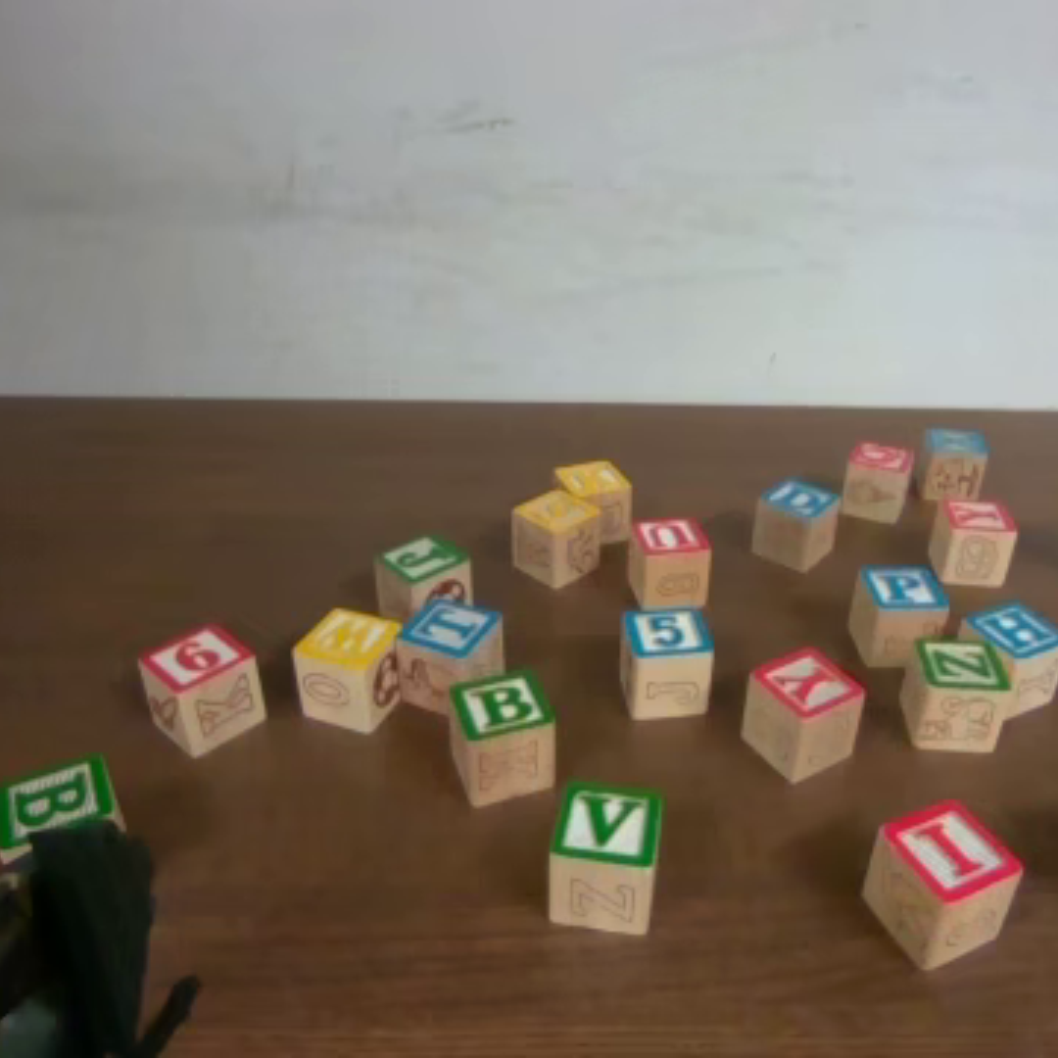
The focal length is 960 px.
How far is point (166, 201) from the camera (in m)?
0.544
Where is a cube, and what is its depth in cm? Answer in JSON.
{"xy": [944, 868], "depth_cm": 27.0}
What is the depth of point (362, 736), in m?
0.350
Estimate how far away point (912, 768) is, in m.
0.347
